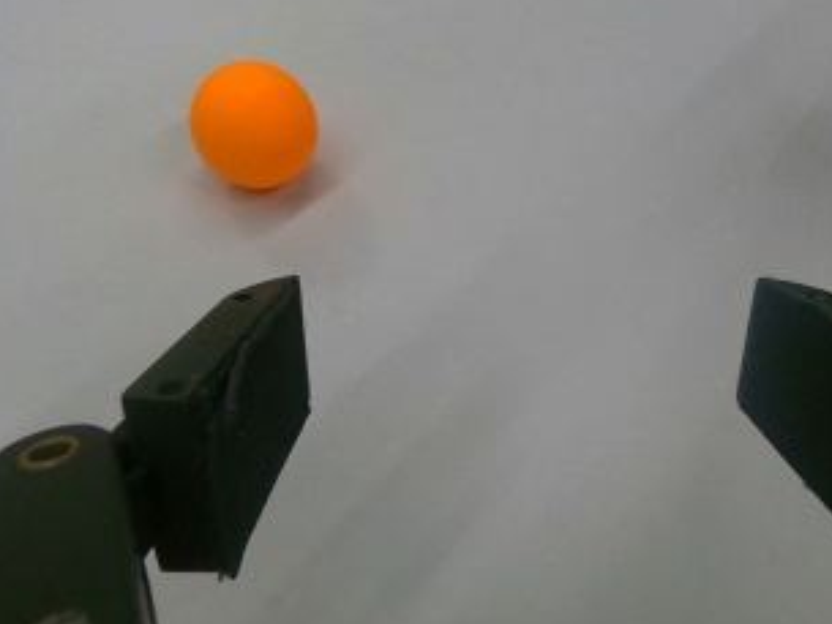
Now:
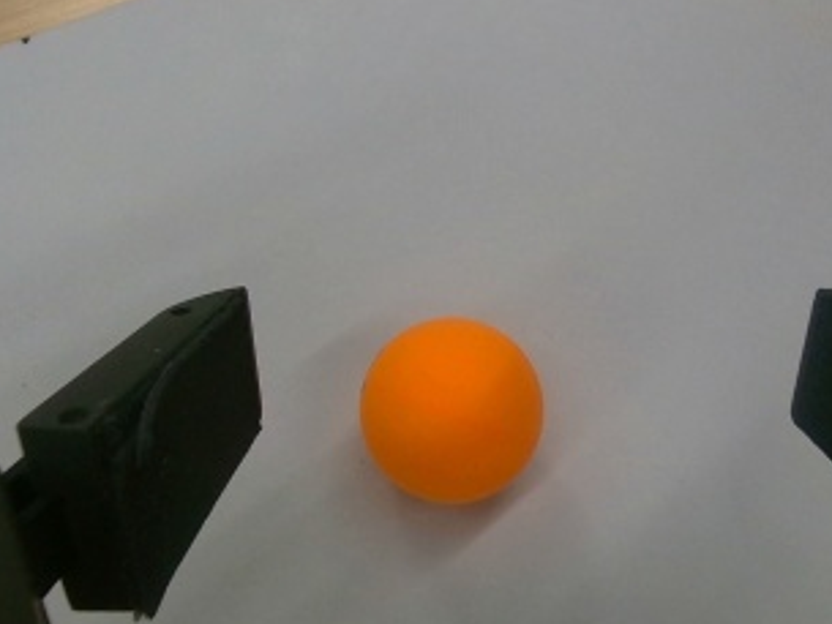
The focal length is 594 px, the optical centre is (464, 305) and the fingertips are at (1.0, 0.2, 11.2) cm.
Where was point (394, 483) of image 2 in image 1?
[218, 173]
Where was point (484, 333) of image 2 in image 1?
[271, 71]
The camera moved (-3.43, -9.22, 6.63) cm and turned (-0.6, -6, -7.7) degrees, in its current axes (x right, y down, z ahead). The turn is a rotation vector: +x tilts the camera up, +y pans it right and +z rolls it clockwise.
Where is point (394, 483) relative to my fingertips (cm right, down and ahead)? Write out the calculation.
In image 1: (218, 173)
Lens distortion: small
With the camera's turn undone = (218, 173) rotated by (0.6, 6, 7.7) degrees = (307, 145)
Parallax in y = 145 - 483 = -338 px
Pixels from centre = 145 - 305 = -160 px
Depth = (focal length * move down - pixels from centre * move ahead) / parallax = (594 * (-9.22) - (-160) * 6.63) / (-338) = (-5476.68 - (-1060.8)) / (-338) = -4415.88 / (-338) = 13.1 cm
Right of the camera = (x - centre x) * depth / focal length = (394 - 464) * 13.1 / 594 = -1.5 cm
Down from the camera = (y - centre y) * depth / focal length = (483 - 305) * 13.1 / 594 = 3.9 cm
From the fingertips = (right, down, depth) - fingertips = (-1.5, 3.9, 13.1) - (1.0, 0.2, 11.2) = (-2.5, 3.7, 1.9) cm
Is that point where the fingertips would close? no
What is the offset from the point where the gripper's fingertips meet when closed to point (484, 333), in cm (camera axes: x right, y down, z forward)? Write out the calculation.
In image 1: (271, 71)
Lens distortion: small
With the camera's turn undone = (271, 71) rotated by (0.6, 6, 7.7) degrees = (369, 51)
Parallax in y = 51 - 333 = -282 px
Pixels from centre = 51 - 305 = -254 px
Depth = (focal length * move down - pixels from centre * move ahead) / parallax = (594 * (-9.22) - (-254) * 6.63) / (-282) = (-5476.68 - (-1684.02)) / (-282) = -3792.66 / (-282) = 13.4 cm
Right of the camera = (x - centre x) * depth / focal length = (484 - 464) * 13.4 / 594 = 0.5 cm
Down from the camera = (y - centre y) * depth / focal length = (333 - 305) * 13.4 / 594 = 0.6 cm
From the fingertips = (right, down, depth) - fingertips = (0.5, 0.6, 13.4) - (1.0, 0.2, 11.2) = (-0.5, 0.4, 2.2) cm
Is that point where the fingertips would close? no
